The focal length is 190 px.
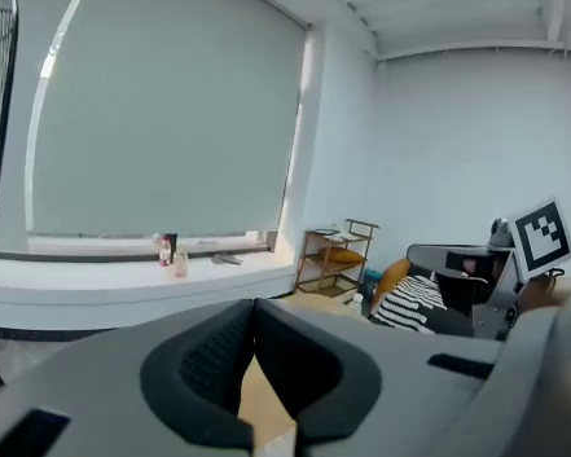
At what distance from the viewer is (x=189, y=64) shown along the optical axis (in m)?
0.895

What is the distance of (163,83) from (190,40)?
37.6 centimetres

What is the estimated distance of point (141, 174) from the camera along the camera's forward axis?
3.070ft

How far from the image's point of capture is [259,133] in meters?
1.421

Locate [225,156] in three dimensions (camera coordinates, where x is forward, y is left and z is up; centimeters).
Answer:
(128.4, 41.5, 51.4)

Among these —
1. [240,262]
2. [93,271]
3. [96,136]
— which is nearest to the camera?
[96,136]

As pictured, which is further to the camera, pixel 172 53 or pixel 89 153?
pixel 172 53

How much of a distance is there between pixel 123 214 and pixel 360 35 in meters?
2.851

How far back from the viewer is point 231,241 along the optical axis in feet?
6.032

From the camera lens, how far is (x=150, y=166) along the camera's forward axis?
3.147ft

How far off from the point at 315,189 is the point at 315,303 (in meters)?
0.960

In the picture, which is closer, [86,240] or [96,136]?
[96,136]

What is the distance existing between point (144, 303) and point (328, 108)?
205.5 cm

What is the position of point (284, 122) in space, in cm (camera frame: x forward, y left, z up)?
(155.2, -1.0, 91.2)

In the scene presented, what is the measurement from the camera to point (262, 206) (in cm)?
164.6

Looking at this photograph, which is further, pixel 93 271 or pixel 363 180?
pixel 363 180

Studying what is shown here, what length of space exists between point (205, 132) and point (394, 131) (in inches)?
84.31

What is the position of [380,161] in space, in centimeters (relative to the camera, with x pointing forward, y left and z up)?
(223.8, -116.7, 78.4)

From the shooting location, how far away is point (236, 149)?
1322 millimetres

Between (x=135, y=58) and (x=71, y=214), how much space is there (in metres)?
0.991

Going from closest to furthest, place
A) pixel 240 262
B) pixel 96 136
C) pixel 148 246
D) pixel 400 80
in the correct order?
pixel 96 136 → pixel 148 246 → pixel 240 262 → pixel 400 80

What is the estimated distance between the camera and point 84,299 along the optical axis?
0.728 meters

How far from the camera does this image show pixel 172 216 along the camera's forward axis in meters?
1.150
